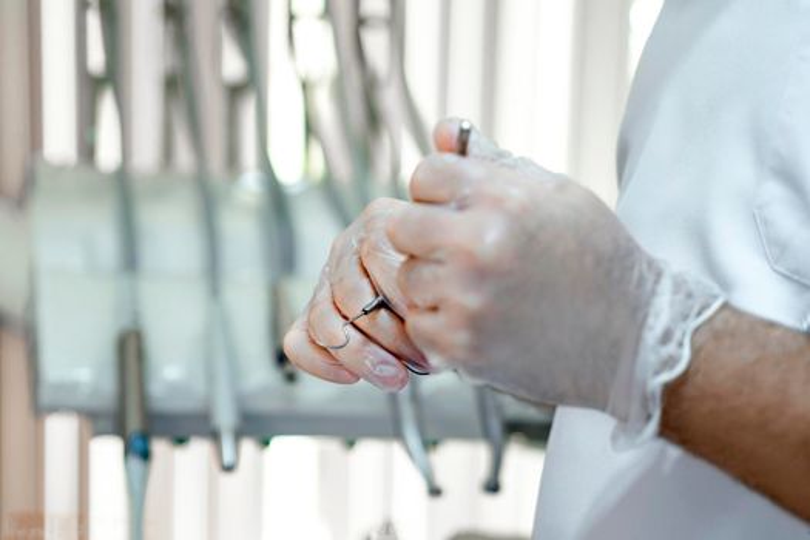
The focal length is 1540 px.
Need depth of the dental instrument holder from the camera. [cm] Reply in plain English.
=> It's roughly 107.1 centimeters from the lens.
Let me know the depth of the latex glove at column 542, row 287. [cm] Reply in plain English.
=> Depth: 62.1 centimeters.
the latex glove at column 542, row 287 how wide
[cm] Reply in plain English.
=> 8.7 centimeters wide.
